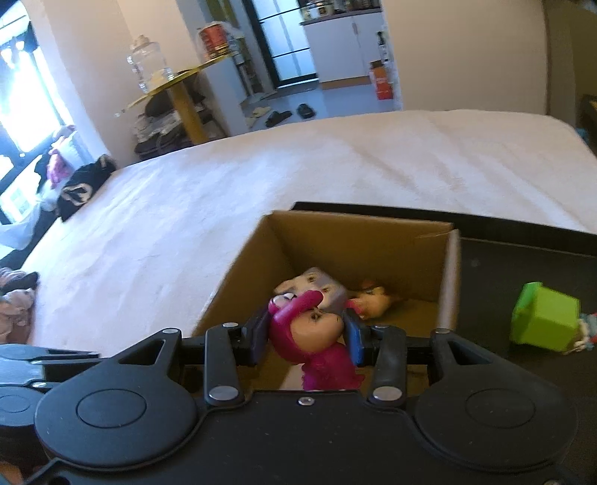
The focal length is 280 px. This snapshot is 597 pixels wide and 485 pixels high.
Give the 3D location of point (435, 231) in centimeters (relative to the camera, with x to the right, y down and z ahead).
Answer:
(8.9, -1.0, 17.9)

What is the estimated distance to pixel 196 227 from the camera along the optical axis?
456 millimetres

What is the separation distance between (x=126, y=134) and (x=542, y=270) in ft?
6.579

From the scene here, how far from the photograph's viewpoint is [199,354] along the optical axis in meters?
0.085

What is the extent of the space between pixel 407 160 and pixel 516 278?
27.8cm

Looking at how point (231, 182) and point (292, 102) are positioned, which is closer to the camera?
point (231, 182)

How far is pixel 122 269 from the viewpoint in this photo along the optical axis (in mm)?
437

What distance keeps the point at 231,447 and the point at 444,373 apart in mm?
54

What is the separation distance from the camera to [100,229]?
24.35 inches

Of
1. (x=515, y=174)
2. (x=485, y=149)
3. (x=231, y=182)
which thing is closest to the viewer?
(x=515, y=174)

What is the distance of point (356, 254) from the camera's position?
0.228m

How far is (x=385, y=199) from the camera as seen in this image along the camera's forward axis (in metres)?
0.377

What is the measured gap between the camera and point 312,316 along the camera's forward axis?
123 millimetres

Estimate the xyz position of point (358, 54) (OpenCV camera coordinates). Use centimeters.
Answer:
(49.0, -183.3, 216.5)

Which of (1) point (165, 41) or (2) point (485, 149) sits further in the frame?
(1) point (165, 41)

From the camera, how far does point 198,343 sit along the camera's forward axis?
0.284 feet

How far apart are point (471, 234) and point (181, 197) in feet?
1.841
